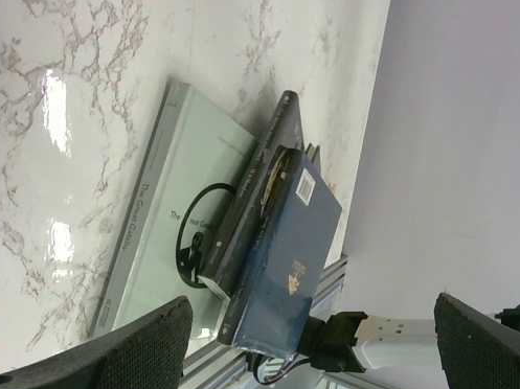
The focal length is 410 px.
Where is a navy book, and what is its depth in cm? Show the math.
Pixel: (265, 317)
Edges: (253, 350), (318, 174)
Apparent size = sqrt((318 - 253)**2 + (350 - 174)**2) = 188 px
Actual size ~ 21.2 cm
Depth = focal length * actual size / apparent size = 410 * 21.2 / 188 = 46.2 cm
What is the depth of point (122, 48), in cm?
27.6
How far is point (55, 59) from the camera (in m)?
0.238
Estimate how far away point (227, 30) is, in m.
0.366
